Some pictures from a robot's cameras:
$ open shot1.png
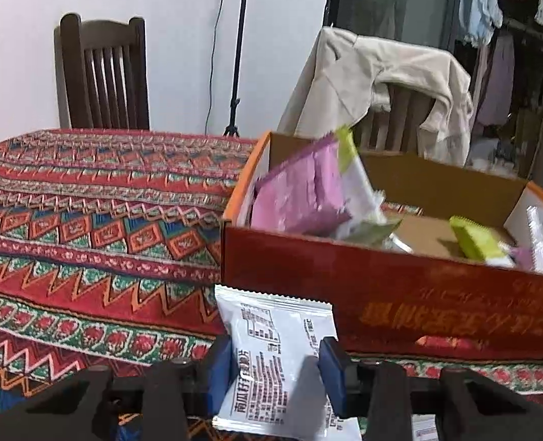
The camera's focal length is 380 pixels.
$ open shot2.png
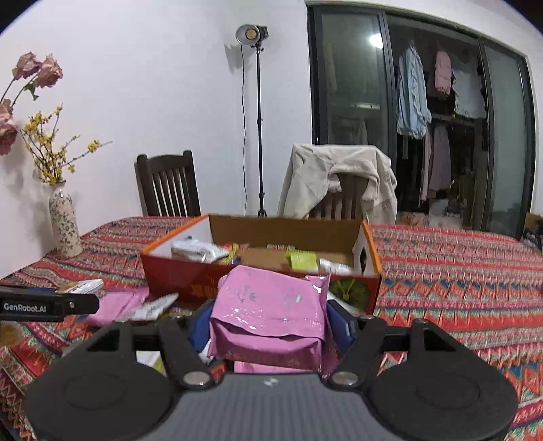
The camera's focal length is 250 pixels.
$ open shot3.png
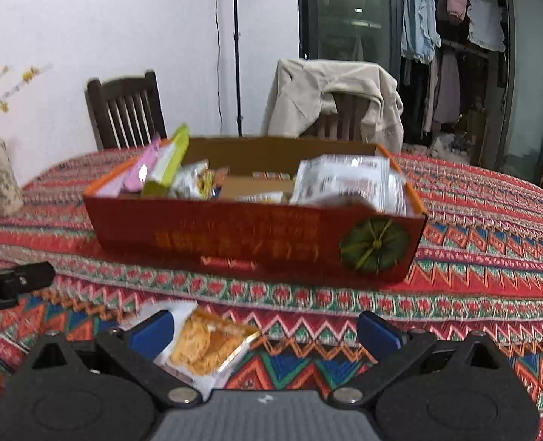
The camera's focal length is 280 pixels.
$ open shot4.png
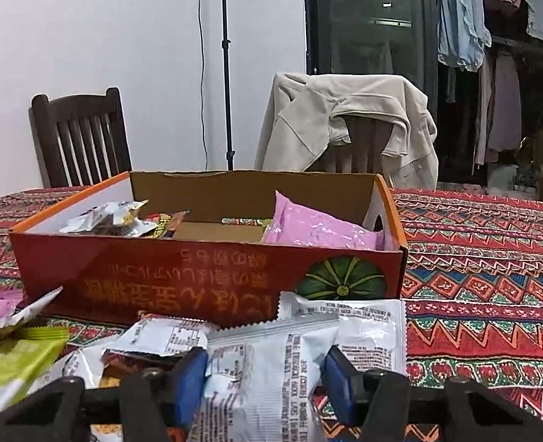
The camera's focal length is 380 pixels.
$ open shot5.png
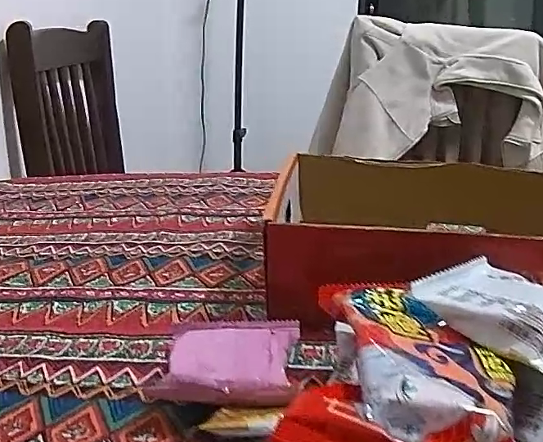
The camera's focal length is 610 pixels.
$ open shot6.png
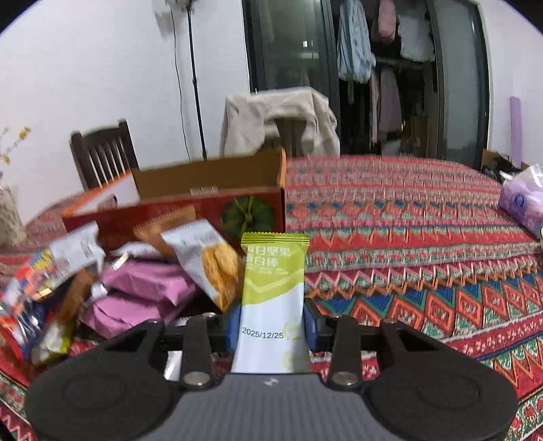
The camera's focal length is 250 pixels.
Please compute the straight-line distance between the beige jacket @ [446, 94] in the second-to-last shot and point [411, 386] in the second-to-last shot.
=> Roughly 115.6 cm.
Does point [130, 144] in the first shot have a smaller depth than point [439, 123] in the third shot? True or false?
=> True.
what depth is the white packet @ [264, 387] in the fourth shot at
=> Roughly 11.3 cm.
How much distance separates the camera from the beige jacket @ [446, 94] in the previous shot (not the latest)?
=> Roughly 126.5 cm.
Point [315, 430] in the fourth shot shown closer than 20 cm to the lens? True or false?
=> True.
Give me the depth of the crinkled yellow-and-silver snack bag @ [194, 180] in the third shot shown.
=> Roughly 29.8 cm.
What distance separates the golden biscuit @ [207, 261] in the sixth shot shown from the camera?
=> Roughly 18.5 cm.
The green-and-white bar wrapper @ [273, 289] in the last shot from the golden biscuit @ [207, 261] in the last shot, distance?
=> Roughly 6.4 cm.
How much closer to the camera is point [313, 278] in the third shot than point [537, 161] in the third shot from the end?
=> 285.0 cm.
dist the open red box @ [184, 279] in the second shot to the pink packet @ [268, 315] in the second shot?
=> Roughly 23.7 cm.
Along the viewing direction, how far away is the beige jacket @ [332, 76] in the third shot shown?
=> Roughly 99.0 cm.
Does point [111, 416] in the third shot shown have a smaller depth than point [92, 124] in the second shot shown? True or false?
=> True.
